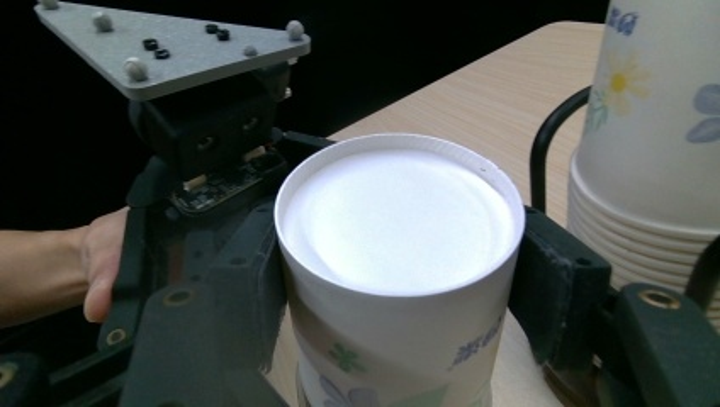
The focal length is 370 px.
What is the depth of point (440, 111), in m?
0.453
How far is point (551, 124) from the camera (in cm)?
14.8
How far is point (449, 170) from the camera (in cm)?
8.0
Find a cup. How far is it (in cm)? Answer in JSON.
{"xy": [401, 209], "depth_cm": 7.4}
